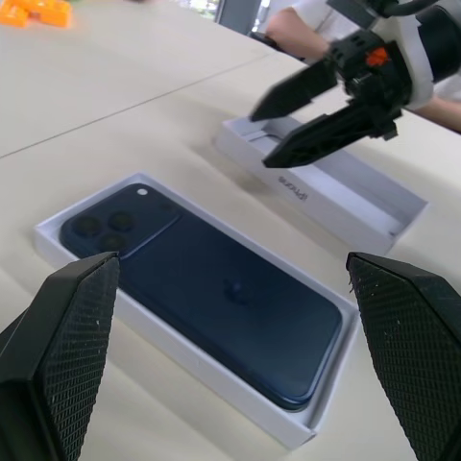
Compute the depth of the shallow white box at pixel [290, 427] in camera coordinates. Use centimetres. 16.2 centimetres
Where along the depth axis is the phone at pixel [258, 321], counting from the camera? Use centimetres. 19.7 centimetres
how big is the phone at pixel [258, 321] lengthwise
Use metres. 0.154 metres
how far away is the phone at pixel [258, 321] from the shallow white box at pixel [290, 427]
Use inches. 2.1 inches
